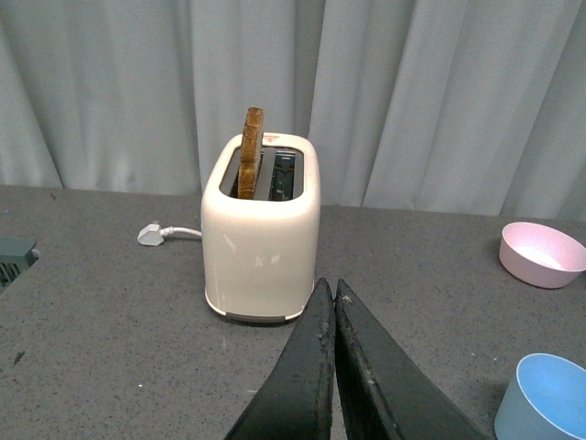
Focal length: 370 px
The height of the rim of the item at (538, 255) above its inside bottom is 38 millimetres.
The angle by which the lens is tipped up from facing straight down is 57 degrees.
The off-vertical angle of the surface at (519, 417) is 9 degrees.
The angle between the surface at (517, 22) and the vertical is 2 degrees.
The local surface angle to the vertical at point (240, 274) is 2 degrees.
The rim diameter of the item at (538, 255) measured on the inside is 121 millimetres.
